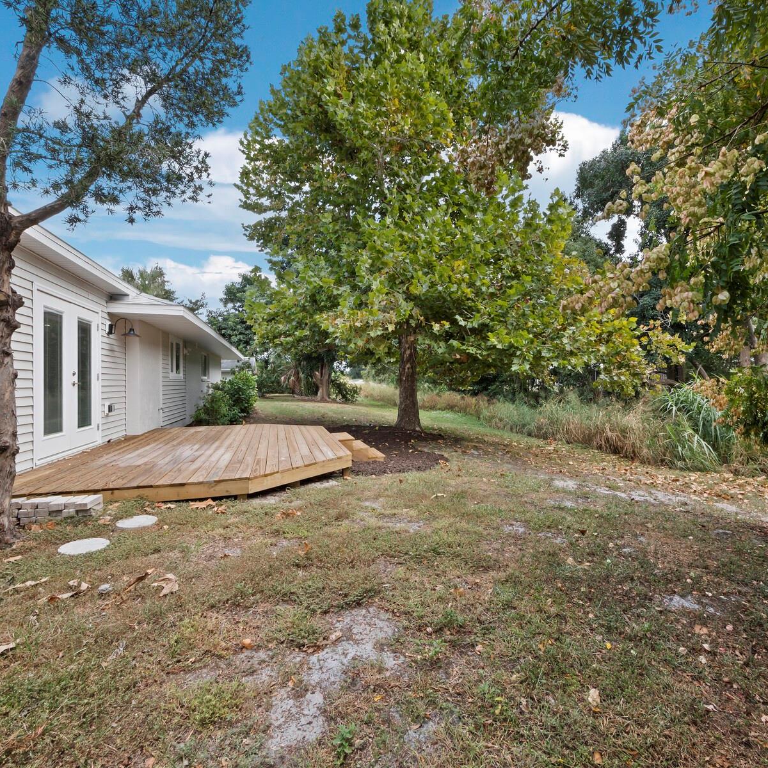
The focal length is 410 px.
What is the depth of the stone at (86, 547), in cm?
293.5
